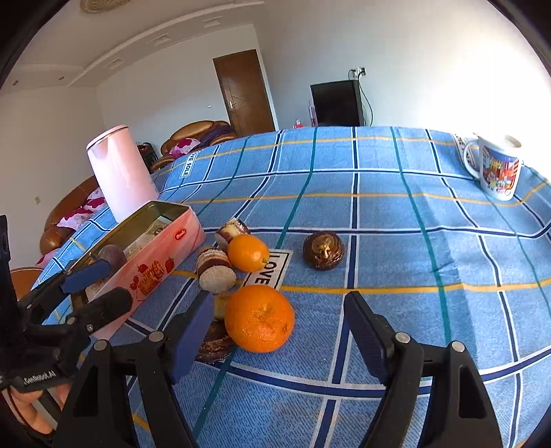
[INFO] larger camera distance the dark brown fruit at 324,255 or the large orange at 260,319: The dark brown fruit.
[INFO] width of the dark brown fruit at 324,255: 3.8 cm.
